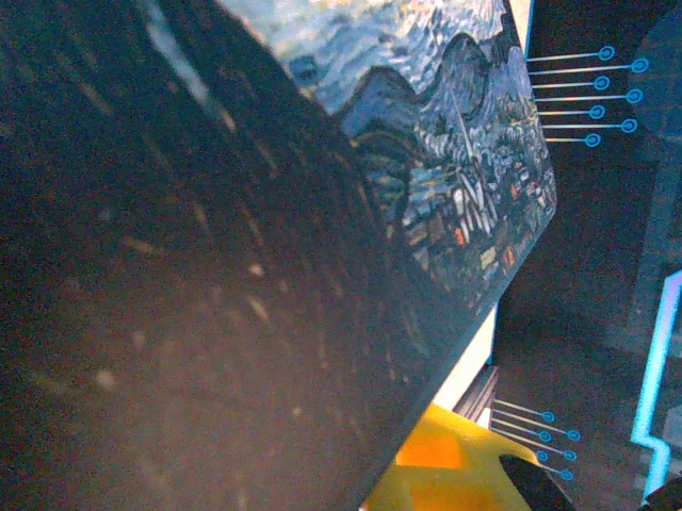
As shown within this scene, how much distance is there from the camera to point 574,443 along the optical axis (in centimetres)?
64.1

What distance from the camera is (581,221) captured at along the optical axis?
588 mm

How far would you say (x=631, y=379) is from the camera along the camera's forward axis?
23.04 inches

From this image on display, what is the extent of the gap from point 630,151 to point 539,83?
0.502 feet

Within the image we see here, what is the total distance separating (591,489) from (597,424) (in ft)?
0.363

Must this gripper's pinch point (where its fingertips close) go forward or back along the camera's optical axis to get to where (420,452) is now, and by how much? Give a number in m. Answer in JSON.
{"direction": "back", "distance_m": 0.027}

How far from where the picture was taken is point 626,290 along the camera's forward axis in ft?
1.872

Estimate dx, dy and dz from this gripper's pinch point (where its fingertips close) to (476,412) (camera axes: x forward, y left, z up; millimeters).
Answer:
(520, -201, -200)

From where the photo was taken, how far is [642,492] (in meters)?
0.602

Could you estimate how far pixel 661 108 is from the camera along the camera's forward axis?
0.518 meters

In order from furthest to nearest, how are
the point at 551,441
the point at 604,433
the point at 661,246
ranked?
the point at 551,441
the point at 604,433
the point at 661,246

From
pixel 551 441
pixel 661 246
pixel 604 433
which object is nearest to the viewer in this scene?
pixel 661 246

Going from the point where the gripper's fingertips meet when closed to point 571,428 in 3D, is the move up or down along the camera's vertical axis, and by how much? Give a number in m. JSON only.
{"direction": "down", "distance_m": 0.237}

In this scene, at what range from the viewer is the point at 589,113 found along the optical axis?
56.0 cm

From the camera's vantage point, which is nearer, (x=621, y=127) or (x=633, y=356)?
(x=621, y=127)

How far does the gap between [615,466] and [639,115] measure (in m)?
0.507

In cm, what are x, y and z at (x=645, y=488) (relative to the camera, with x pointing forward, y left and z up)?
(59.8, -44.3, -34.0)

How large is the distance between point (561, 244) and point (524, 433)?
1.055 feet

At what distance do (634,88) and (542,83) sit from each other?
11.1 centimetres

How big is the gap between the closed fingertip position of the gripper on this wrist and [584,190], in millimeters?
607

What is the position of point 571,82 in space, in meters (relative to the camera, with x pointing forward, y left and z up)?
(0.566, -0.318, 0.238)

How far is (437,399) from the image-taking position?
1.415 ft

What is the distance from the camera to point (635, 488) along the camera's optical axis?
60.6cm

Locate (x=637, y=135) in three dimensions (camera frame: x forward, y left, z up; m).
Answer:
(0.535, -0.387, 0.156)

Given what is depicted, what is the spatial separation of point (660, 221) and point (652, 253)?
0.141ft

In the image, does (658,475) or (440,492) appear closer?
(440,492)

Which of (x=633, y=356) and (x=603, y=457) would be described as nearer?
(x=633, y=356)
